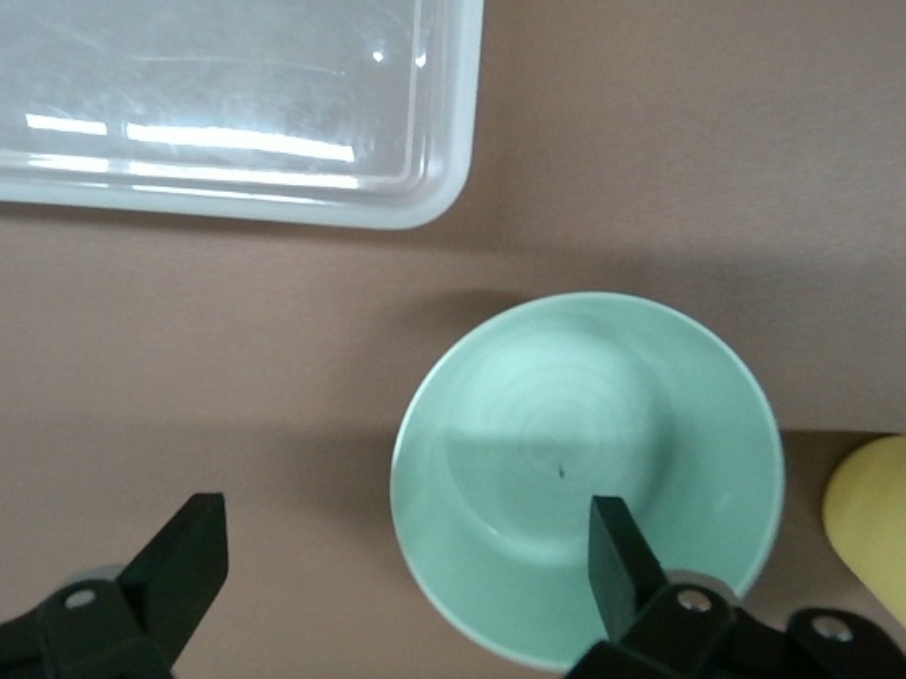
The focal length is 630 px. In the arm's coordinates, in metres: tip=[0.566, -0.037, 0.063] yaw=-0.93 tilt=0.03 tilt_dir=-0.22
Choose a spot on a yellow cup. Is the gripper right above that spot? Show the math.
Yellow cup: pixel (905, 541)
Going straight down, the gripper lands at: (412, 483)
Gap right in the picture: about 0.158 m
Gap up in the picture: about -0.023 m
Picture right, in the arm's axes = (cos(yaw), sin(yaw)) = (cos(-0.93), sin(-0.93)) = (0.598, -0.802)
Picture up, in the arm's axes = (-sin(yaw), cos(yaw)) = (0.802, 0.598)
Move = gap right * picture right + gap up * picture up = 0.158 * (0.598, -0.802) + (-0.023) * (0.802, 0.598) = (0.076, -0.140) m
Goal = tip + move = (0.566, -0.037) + (0.076, -0.140) = (0.642, -0.177) m
Length of the move = sqrt(0.076^2 + (-0.140)^2) = 0.159 m
Lined up (within 0.02 m)? 0.159 >= 0.02, so no
